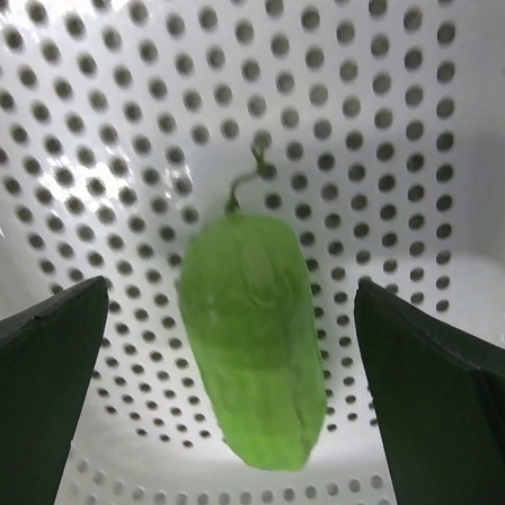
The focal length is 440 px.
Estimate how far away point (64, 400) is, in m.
0.12
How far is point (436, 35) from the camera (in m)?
0.14
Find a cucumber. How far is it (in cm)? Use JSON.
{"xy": [246, 297], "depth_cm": 13.9}
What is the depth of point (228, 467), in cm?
23.2
